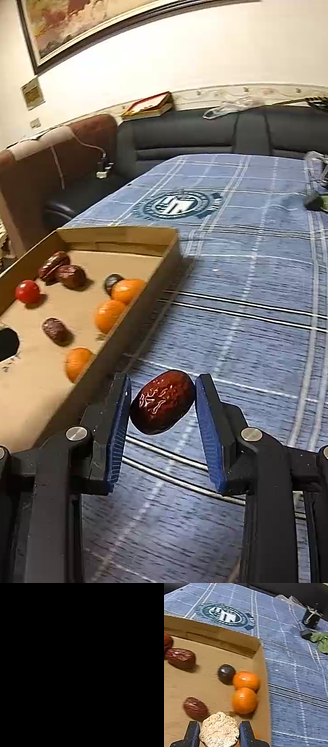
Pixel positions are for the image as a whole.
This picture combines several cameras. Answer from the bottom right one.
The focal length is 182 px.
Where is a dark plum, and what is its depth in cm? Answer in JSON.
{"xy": [226, 674], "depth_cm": 25.3}
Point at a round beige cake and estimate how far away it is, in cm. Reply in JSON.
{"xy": [219, 736], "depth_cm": 11.5}
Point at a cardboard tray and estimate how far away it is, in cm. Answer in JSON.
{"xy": [262, 657], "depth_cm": 27.6}
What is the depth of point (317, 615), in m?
0.518
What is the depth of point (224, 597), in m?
0.545
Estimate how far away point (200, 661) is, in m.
0.282
